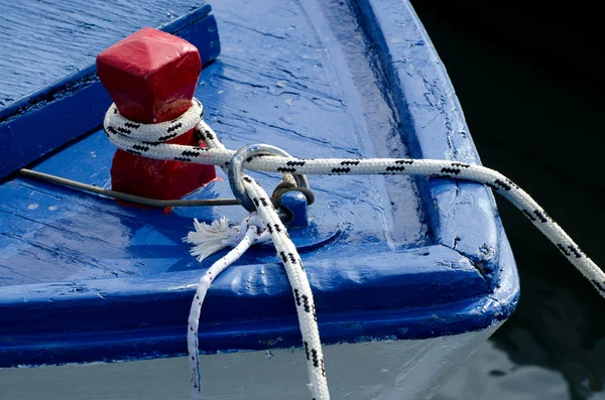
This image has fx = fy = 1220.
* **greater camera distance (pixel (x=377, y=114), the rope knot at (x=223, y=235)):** pixel (x=377, y=114)
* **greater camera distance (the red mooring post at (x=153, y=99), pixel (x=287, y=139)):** pixel (x=287, y=139)
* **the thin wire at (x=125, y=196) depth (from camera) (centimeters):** 104.4
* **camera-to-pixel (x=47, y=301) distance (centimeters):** 92.4
